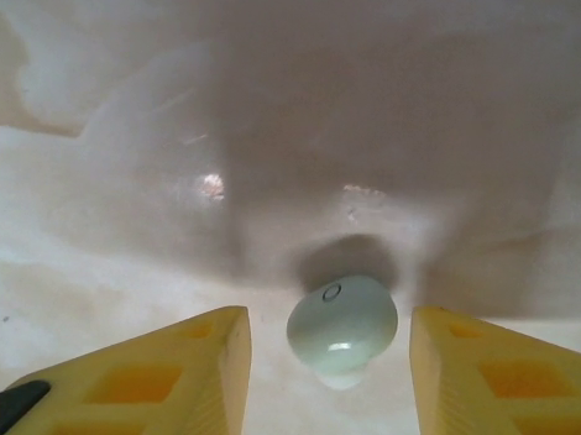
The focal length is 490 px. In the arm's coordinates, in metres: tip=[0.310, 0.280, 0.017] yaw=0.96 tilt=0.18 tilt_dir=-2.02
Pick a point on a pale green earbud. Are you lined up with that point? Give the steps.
Pale green earbud: pixel (343, 325)
Going straight down, the gripper lands at: (331, 329)
Error right in the image ≈ 0.003 m
Error up in the image ≈ 0.007 m
Image right, in the arm's axes = (cos(yaw), sin(yaw)) = (cos(0.96), sin(0.96)) = (0.574, 0.819)
Image up, in the arm's axes = (-sin(yaw), cos(yaw)) = (-0.819, 0.574)
Move = error right × image right + error up × image up = 0.003 × (0.574, 0.819) + 0.007 × (-0.819, 0.574) = (-0.004, 0.006) m
New position = tip + move = (0.310, 0.280) + (-0.004, 0.006) = (0.306, 0.286) m
Distance to move = √((-0.004)² + 0.006²) = 0.007 m
Lined up (within 0.02 m)? 0.007 < 0.02, so yes
